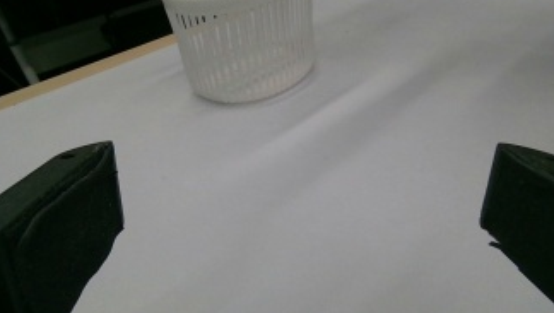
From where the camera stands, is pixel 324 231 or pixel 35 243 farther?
pixel 324 231

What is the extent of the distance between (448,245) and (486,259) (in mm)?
18

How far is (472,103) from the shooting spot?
0.979 feet

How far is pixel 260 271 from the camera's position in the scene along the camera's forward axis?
190 mm

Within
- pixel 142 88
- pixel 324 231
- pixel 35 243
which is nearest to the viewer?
pixel 35 243

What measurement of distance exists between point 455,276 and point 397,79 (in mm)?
210

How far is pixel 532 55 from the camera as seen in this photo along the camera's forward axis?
0.36m

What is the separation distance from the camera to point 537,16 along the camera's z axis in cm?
44.0

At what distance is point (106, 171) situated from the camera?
8.1 cm

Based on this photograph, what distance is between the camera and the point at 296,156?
0.26m

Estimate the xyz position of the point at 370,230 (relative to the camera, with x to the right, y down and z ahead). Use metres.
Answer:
(0.051, 0.040, 0.205)

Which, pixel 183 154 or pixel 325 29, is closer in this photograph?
pixel 183 154

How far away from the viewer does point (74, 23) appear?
1535 mm

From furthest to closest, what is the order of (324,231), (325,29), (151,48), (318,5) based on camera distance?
1. (318,5)
2. (151,48)
3. (325,29)
4. (324,231)

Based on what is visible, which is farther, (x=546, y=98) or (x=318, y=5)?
(x=318, y=5)

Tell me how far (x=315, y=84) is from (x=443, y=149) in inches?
5.40

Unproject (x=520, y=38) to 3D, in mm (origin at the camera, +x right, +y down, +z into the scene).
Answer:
(258, -125, 390)

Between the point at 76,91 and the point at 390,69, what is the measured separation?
12.74 inches

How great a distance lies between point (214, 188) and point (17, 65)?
1.67m

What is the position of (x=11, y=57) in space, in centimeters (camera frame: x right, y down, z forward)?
(-107.2, -40.0, 147.7)

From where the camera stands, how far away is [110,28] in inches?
53.14

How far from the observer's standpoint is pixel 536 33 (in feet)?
1.30

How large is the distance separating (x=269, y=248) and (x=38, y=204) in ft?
0.49
